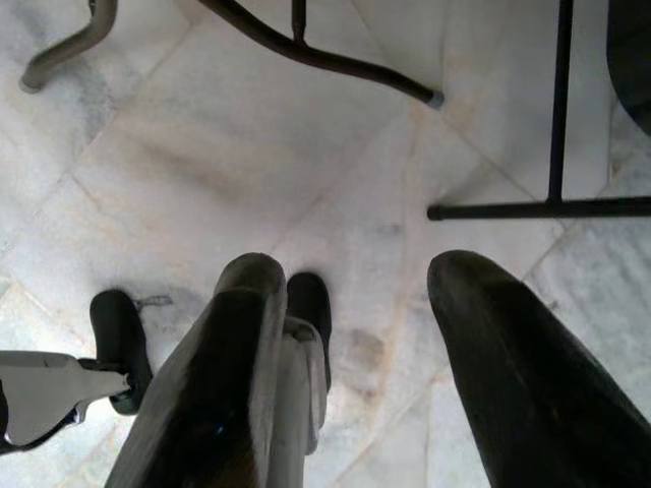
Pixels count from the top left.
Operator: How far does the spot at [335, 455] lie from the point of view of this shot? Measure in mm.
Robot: around 646 mm
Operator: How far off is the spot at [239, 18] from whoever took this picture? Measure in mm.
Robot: around 407 mm
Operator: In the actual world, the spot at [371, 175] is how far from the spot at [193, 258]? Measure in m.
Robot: around 0.303 m
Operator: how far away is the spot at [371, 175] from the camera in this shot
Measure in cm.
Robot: around 62.3 cm
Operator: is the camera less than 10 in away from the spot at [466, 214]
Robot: no
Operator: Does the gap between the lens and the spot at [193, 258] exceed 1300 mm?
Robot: no
